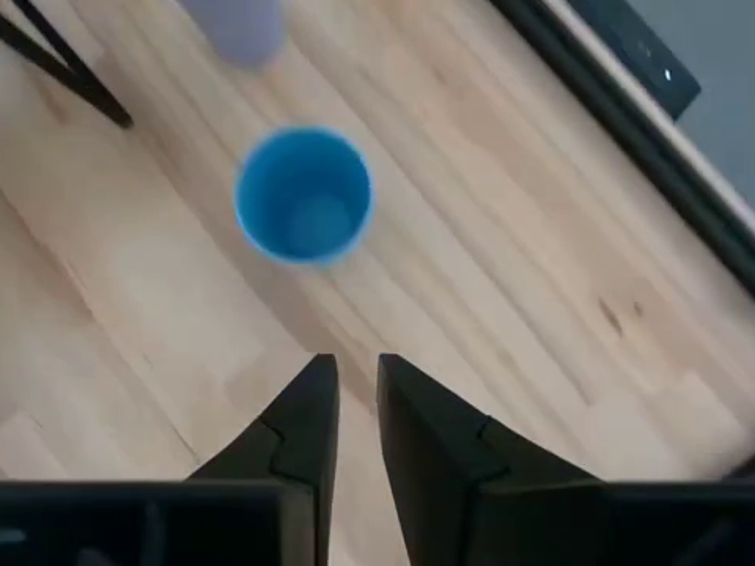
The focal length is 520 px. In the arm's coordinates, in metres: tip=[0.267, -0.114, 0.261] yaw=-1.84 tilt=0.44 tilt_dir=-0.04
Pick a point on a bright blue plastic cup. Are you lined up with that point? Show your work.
Bright blue plastic cup: at (304, 191)
Where the gripper would land: (368, 337)
Error right in the picture ≈ -0.047 m
Error up in the picture ≈ 0.109 m
Picture right, in the arm's axes = (cos(yaw), sin(yaw)) = (cos(-1.84), sin(-1.84)) = (-0.266, -0.964)
Picture up, in the arm's axes = (-sin(yaw), cos(yaw)) = (0.964, -0.266)
Move = error right × picture right + error up × picture up = -0.047 × (-0.266, -0.964) + 0.109 × (0.964, -0.266) = (0.118, 0.016) m
New position = tip + move = (0.267, -0.114) + (0.118, 0.016) = (0.385, -0.098) m
Length of the move = √(0.118² + 0.016²) = 0.119 m
Lined up (within 0.02 m)? 0.119 ≥ 0.02, so no
